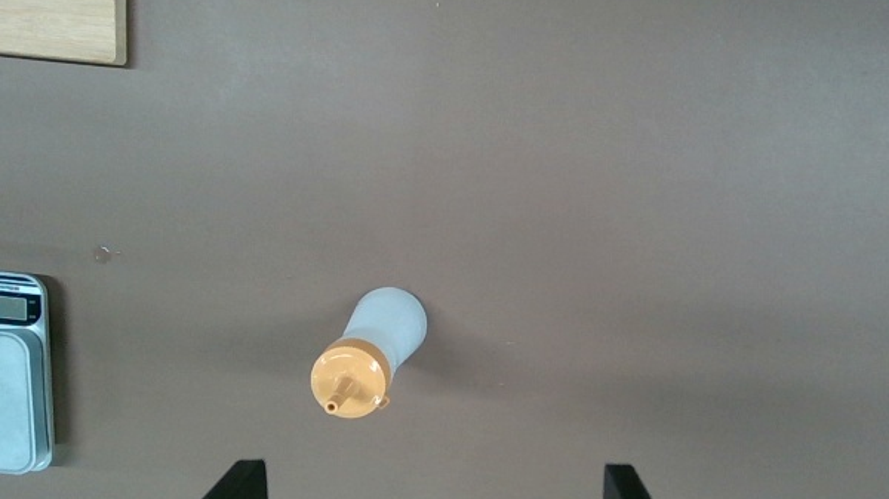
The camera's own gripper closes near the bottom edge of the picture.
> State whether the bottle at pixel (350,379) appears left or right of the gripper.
Left.
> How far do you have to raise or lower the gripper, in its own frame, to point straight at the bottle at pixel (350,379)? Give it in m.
Down: 0.043 meters.
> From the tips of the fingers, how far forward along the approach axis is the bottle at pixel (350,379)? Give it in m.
Approximately 0.225 meters.
